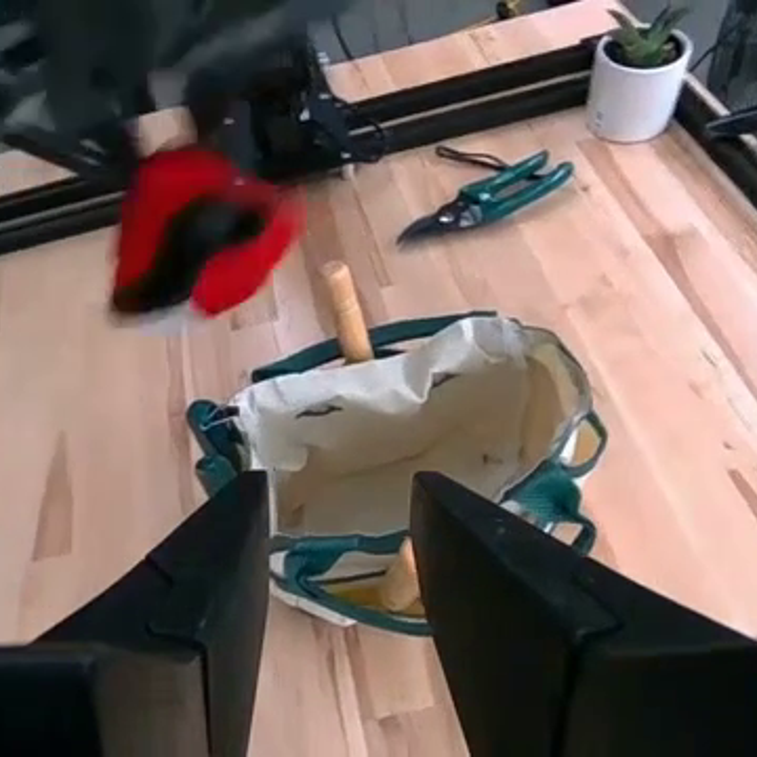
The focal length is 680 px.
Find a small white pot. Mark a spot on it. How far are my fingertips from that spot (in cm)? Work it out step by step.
Where the fingertips would meet: at (353, 493), depth ≈ 10.9 cm
Small white pot: at (636, 93), depth ≈ 59.6 cm
Forward = object depth − fingertip depth = 59.6 − 10.9 = 48.7 cm
Right of the fingertips ≈ 29.7 cm
Down from the fingertips ≈ -26.9 cm
Distance = √(forward² + right² + down²) = √(48.7² + 29.7² + (-26.9)²) = 63.1 cm
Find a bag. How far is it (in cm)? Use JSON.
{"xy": [467, 408], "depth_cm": 39.6}
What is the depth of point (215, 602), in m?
0.065
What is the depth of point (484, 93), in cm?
70.6
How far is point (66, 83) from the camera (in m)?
0.261
